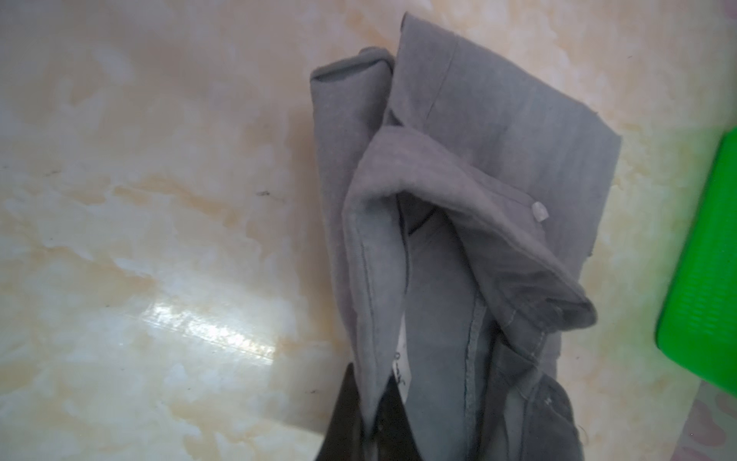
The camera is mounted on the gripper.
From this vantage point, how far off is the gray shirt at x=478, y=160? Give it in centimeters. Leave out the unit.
12.6

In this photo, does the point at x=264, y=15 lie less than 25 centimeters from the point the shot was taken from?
Yes.

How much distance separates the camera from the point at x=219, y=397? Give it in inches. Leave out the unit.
6.2

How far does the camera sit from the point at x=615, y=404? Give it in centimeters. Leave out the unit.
32.0

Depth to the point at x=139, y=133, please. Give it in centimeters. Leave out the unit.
13.2

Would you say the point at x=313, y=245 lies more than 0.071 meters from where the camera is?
Yes.

